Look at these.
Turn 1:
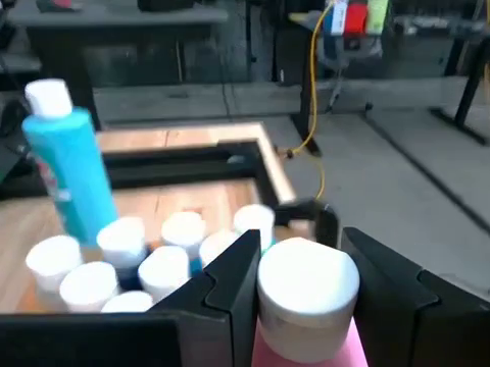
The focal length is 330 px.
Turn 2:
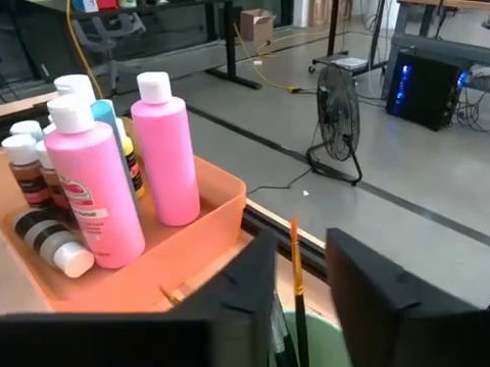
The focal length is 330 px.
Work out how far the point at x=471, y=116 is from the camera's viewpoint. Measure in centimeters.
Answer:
236
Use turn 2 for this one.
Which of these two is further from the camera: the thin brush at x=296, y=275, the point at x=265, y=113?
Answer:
point at x=265, y=113
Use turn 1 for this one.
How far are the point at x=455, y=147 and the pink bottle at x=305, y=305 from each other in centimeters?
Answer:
277
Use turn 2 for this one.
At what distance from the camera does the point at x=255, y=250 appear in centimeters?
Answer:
9
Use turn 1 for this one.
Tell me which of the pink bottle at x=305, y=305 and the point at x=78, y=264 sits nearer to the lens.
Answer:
pink bottle at x=305, y=305
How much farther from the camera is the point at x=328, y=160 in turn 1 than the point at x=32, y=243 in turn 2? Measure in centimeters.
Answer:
189
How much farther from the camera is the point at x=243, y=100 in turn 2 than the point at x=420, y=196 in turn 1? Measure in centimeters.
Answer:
99
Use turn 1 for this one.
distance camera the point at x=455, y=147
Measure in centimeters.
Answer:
234
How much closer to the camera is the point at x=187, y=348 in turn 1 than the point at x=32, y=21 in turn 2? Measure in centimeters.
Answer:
293
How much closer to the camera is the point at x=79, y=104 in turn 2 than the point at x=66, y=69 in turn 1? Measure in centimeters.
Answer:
48
